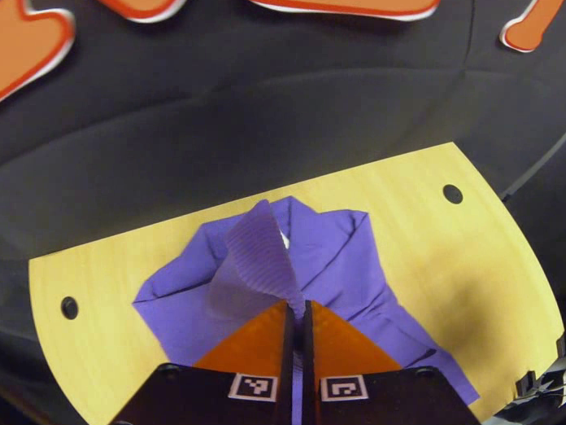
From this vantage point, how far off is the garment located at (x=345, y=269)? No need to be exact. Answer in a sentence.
The camera is 41cm from the garment located at (x=345, y=269).
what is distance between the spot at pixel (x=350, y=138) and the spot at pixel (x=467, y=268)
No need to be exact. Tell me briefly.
~36cm
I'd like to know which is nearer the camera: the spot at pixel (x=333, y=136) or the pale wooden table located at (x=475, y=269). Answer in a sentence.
That's the spot at pixel (x=333, y=136).
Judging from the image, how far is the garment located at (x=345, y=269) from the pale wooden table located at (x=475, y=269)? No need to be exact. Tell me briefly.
Roughly 28cm in a straight line.
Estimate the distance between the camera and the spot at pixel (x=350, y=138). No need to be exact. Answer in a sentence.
It's about 36cm away.
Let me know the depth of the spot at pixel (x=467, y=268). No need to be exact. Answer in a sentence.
Its depth is about 41cm.
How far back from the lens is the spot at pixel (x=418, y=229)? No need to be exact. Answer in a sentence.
Its depth is about 46cm.
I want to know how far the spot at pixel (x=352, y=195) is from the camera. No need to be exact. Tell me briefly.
Around 49cm.
